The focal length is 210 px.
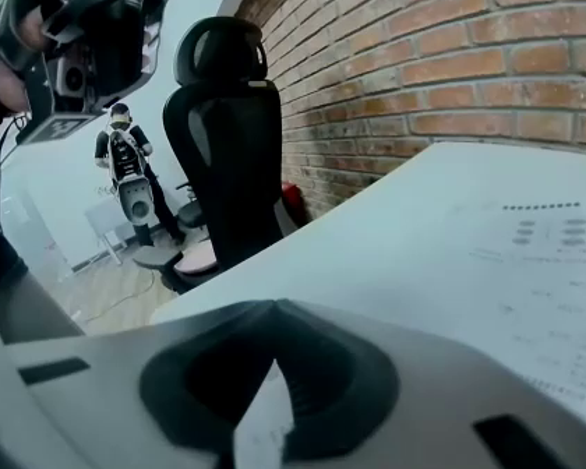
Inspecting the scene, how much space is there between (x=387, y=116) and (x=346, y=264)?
487 millimetres

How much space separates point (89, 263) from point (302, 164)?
3467 millimetres

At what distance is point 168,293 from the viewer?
1.578 metres

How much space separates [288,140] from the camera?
0.951 m

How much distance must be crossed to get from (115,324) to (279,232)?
1.726 metres

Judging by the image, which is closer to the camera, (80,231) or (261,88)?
(261,88)

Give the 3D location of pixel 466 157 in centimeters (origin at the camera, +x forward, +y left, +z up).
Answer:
(31.1, -32.1, 12.6)

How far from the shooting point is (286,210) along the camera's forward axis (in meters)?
0.745

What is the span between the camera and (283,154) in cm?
104.6

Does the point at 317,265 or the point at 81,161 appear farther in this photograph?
the point at 81,161

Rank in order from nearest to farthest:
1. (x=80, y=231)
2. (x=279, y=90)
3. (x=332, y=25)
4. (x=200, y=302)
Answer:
(x=200, y=302) → (x=332, y=25) → (x=279, y=90) → (x=80, y=231)

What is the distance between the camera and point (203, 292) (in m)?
0.223

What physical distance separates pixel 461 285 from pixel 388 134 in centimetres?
50.8

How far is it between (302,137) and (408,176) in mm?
638

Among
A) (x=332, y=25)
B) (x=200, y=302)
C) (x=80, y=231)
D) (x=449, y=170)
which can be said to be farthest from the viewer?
(x=80, y=231)

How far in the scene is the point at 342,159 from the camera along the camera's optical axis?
0.723m

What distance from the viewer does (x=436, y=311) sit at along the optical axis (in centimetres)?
13.7

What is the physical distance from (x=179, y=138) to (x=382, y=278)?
42.7cm

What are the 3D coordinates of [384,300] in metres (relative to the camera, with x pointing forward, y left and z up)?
(0.161, -0.071, -0.053)

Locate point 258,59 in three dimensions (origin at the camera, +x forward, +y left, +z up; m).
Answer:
(0.426, 0.083, 0.454)

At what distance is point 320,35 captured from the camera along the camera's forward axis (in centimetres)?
47.3

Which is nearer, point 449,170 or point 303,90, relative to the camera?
point 449,170

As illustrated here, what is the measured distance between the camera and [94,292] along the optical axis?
178.9 centimetres
